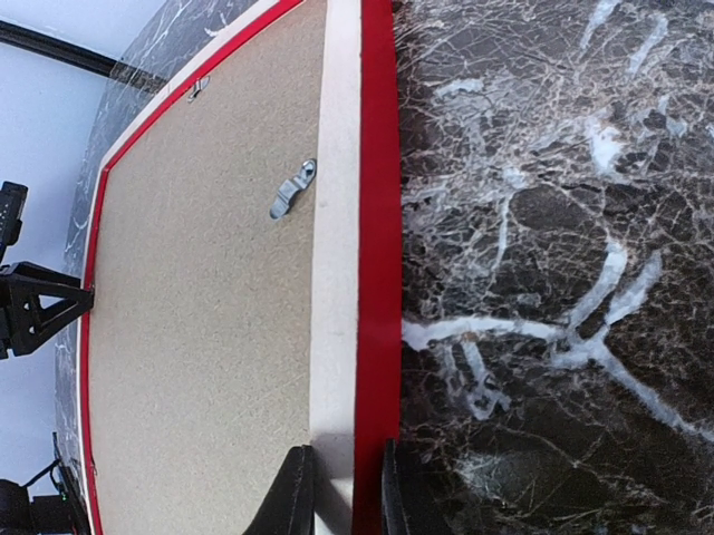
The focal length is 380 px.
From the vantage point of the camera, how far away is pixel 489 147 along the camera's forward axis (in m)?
0.10

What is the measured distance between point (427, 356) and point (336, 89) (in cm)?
8.1

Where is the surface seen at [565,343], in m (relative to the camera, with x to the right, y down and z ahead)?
(0.050, 0.017, 0.076)

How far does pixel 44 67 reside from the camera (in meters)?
0.50

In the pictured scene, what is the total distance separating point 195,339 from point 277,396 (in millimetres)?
59

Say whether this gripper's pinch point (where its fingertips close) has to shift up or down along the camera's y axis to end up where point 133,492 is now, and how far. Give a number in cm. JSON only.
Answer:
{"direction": "down", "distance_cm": 10.1}

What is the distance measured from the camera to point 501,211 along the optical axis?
91mm

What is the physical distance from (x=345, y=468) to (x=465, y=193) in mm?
77

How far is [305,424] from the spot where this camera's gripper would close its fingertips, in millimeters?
21

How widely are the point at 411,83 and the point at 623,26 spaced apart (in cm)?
7.0

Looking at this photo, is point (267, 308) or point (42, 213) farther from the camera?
point (42, 213)

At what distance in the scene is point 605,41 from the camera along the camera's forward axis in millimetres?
74

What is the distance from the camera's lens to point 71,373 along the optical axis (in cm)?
39.7

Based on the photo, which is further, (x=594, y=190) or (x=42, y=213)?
(x=42, y=213)

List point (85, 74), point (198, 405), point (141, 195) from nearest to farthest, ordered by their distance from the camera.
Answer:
point (198, 405) → point (141, 195) → point (85, 74)

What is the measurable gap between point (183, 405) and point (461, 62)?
179mm

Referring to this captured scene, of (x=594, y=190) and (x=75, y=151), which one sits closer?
(x=594, y=190)

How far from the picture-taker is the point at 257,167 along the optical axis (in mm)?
145

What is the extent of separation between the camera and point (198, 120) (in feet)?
0.63

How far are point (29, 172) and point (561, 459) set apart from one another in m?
0.77

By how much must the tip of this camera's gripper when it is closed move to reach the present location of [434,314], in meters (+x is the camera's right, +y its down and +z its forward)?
(0.023, -0.040, 0.006)

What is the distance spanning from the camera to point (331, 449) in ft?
0.29

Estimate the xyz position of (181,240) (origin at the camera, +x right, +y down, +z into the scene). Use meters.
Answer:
(-0.084, -0.014, 0.180)

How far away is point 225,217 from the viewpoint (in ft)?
0.51

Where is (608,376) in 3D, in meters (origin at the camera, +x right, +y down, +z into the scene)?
(0.058, 0.024, 0.068)

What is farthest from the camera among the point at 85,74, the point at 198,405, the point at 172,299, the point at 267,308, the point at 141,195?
the point at 85,74

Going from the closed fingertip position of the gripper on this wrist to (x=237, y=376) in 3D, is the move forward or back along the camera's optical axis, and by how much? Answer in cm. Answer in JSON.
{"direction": "forward", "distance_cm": 4.1}
